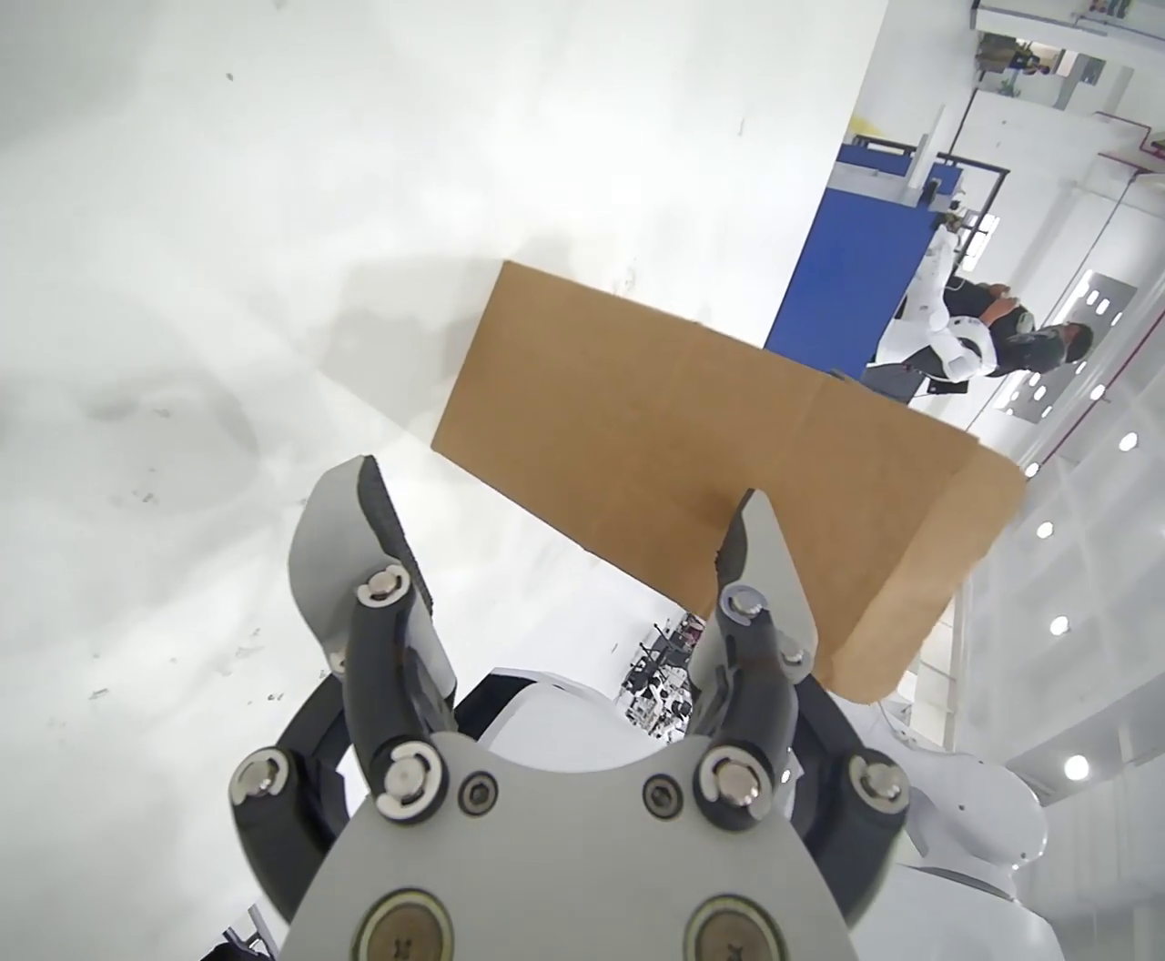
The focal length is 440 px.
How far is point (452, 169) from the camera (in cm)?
13.0
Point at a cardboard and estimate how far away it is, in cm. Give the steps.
Pixel: (629, 425)
Opposite edges: (479, 326), (953, 592)
Span in pixels = √((953 − 479)² + (592 − 326)²) = 544 px
Actual span ≈ 18.1 cm
Distance = focal length × actual span / span in pixels = 440 × 18.1 / 544 = 14.6 cm
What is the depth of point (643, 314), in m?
0.14
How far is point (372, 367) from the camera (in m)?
0.14
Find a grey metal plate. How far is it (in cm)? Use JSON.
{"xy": [568, 872], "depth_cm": 5.0}
